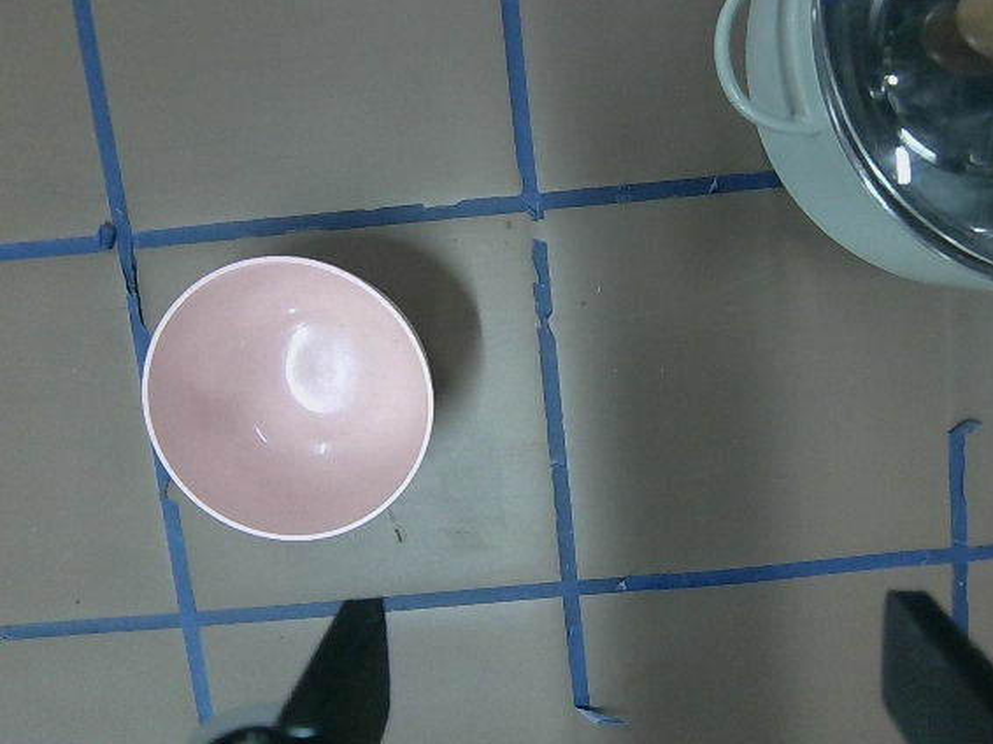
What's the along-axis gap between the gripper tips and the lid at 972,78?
26.0 centimeters
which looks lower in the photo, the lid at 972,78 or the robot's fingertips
the robot's fingertips
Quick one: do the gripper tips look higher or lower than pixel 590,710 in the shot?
higher
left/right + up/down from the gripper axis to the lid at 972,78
right: 19.0 centimeters / up: 15.4 centimeters
